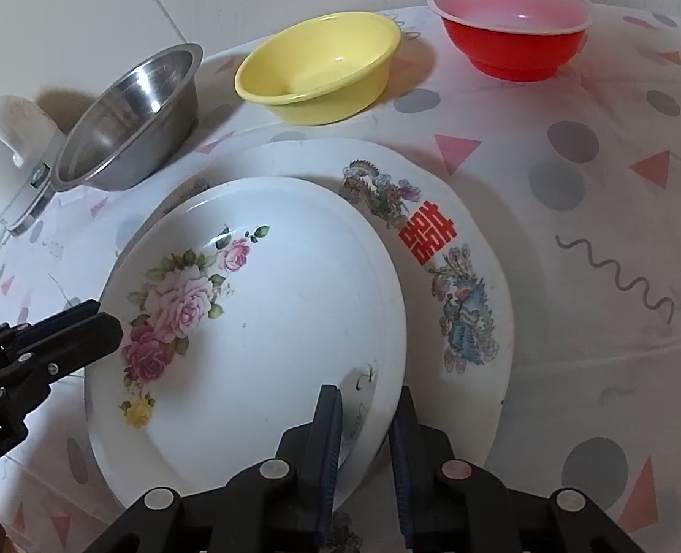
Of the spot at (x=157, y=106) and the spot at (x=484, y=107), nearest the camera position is the spot at (x=484, y=107).
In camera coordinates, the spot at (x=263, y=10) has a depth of 32.7 cm.
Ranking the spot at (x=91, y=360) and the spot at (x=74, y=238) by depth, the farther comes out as the spot at (x=74, y=238).
